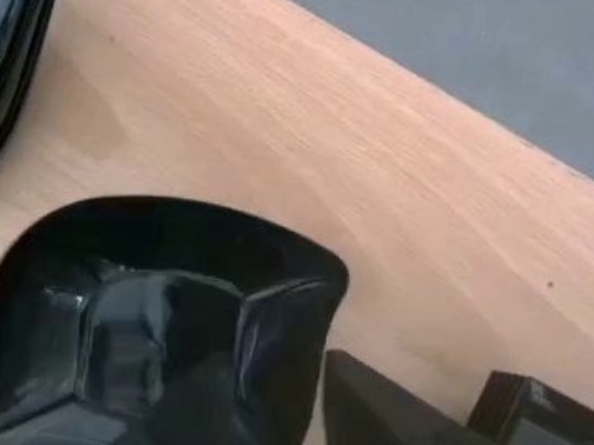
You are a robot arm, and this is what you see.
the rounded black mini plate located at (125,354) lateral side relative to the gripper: left
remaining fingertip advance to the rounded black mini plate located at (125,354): 3 cm
